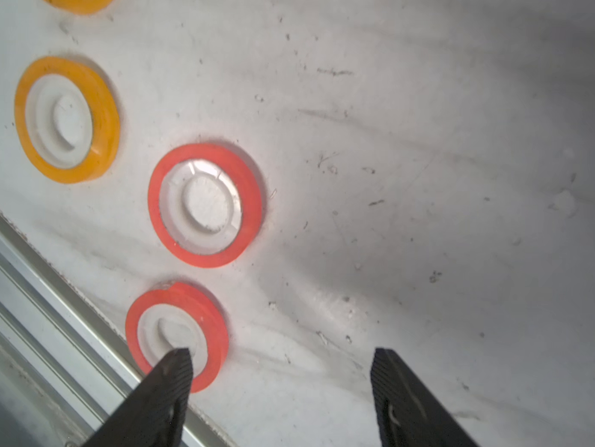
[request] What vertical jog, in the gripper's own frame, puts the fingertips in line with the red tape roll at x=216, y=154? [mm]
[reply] up by 51
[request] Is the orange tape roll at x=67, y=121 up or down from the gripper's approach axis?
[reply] up
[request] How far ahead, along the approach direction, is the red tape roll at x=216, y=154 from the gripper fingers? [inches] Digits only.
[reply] 2.1
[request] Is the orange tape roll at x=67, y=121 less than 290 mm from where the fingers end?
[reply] Yep.
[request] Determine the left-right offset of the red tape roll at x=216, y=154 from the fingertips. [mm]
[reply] left by 29
